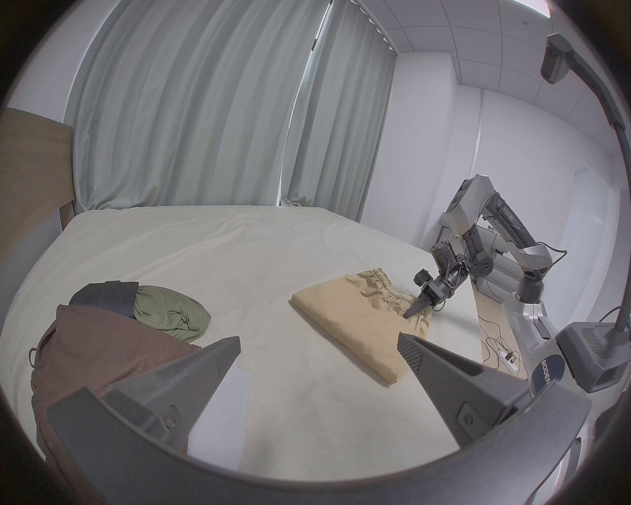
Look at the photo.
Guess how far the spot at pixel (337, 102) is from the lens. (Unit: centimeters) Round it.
127 centimeters.
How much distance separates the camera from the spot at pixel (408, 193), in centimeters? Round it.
200 centimeters.
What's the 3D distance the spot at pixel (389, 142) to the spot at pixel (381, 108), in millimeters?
457 millimeters.
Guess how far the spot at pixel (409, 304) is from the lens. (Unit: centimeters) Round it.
37 centimeters.
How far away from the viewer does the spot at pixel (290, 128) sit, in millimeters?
1153 millimeters.
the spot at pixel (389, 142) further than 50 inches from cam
Yep.
